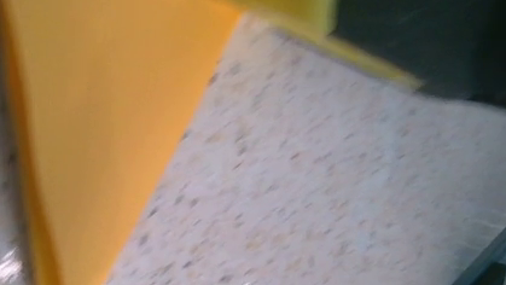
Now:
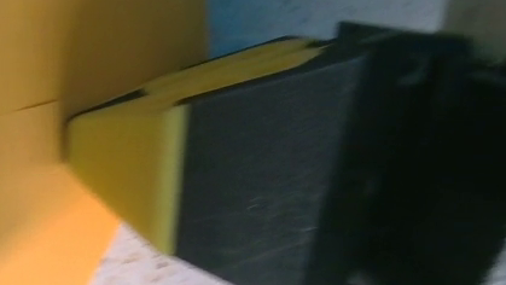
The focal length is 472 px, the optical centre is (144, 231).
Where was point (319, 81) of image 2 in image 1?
out of view
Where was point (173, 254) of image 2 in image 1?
moved
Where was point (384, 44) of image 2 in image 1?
moved
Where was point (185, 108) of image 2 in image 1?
out of view
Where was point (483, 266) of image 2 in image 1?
out of view
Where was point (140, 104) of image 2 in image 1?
out of view
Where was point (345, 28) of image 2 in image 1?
out of view
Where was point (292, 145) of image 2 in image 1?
out of view
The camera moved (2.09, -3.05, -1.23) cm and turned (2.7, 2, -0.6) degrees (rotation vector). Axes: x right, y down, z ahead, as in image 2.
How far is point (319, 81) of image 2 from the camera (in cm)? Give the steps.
In image 1: out of view, so can't triangulate
Estimated depth: about 9.1 cm
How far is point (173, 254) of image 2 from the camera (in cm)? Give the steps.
In image 1: it moved, so can't triangulate
Estimated depth: about 10.9 cm
